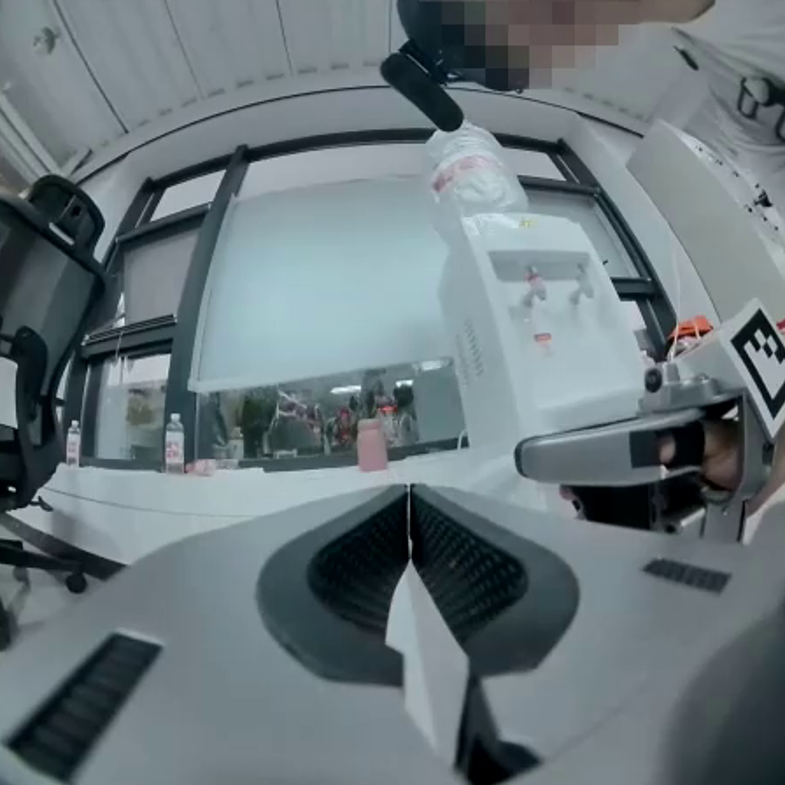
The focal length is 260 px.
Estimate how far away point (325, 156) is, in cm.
162.3
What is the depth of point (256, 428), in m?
1.027
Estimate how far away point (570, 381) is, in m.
0.408
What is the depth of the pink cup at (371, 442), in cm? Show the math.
True size ≈ 13.4 cm
Edges: (369, 419), (374, 470)
Apparent size = √((374 − 369)² + (470 − 419)²) = 51 px
Depth = focal length × true size / apparent size = 260 × 13.4 / 51 = 68.3 cm
